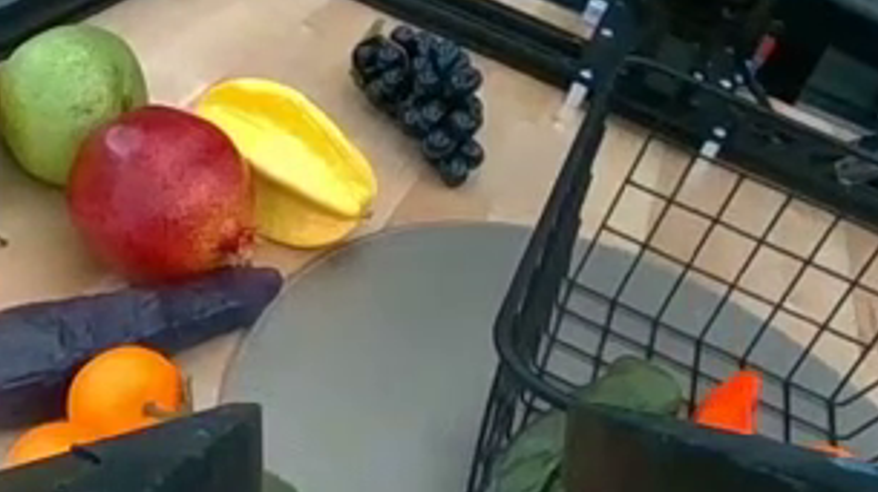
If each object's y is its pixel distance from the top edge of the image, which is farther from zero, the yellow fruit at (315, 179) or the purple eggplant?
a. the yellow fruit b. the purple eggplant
b
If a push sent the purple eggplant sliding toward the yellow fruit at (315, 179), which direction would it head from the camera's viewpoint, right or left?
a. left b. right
b
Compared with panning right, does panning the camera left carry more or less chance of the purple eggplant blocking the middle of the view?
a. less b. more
b
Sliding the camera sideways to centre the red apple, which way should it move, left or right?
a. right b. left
b
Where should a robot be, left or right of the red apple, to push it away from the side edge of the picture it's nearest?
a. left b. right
a
